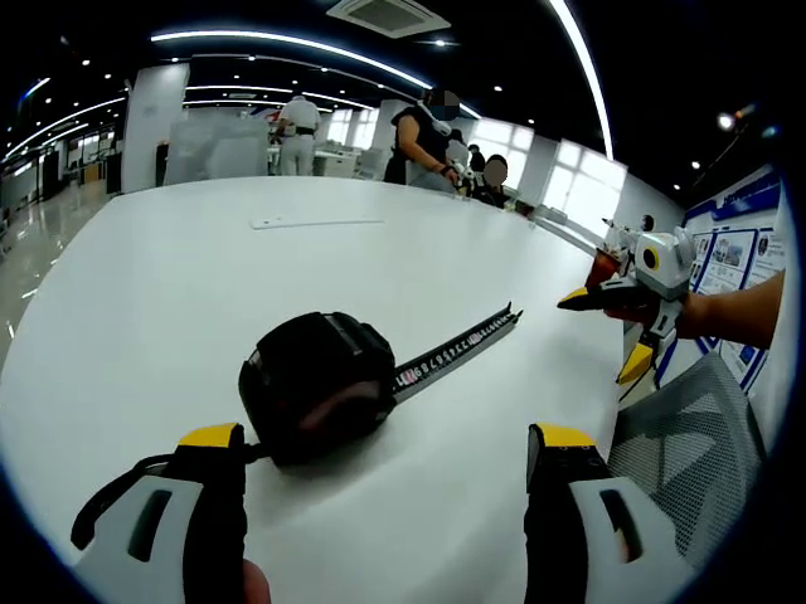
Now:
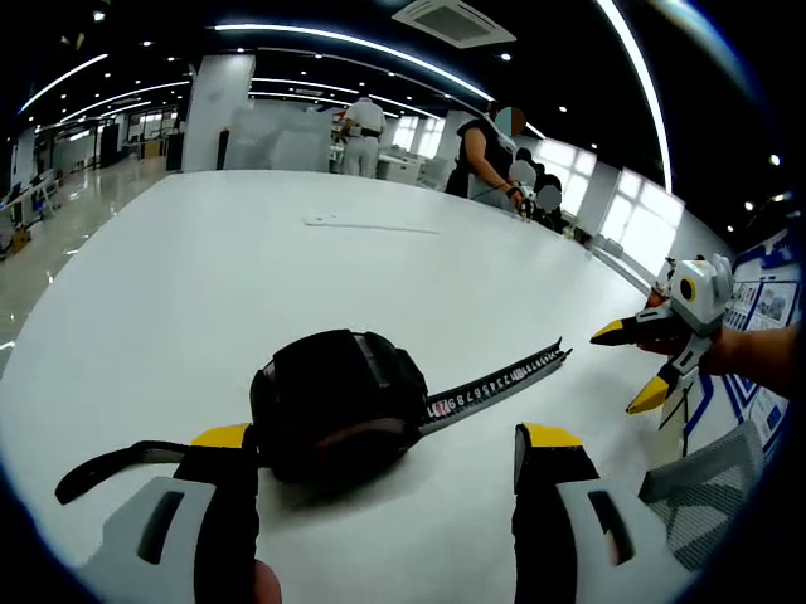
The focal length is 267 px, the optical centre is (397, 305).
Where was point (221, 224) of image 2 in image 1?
[173, 240]
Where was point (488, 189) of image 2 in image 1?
[424, 172]
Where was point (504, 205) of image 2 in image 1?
[444, 187]
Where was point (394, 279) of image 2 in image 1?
[346, 270]
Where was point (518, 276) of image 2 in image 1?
[463, 252]
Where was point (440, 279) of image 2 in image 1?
[388, 264]
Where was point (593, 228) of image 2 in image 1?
[535, 199]
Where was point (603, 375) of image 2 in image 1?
[558, 333]
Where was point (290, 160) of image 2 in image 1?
[229, 167]
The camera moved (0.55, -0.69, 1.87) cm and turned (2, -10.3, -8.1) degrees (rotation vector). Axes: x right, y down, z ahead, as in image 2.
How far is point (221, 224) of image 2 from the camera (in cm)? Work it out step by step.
In image 1: (173, 240)
Lens distortion: too large to triangulate
Depth by eye ≈ 36.3 cm
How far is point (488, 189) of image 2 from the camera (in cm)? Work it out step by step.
In image 1: (424, 172)
Lens distortion: too large to triangulate
Depth by eye ≈ 136.9 cm
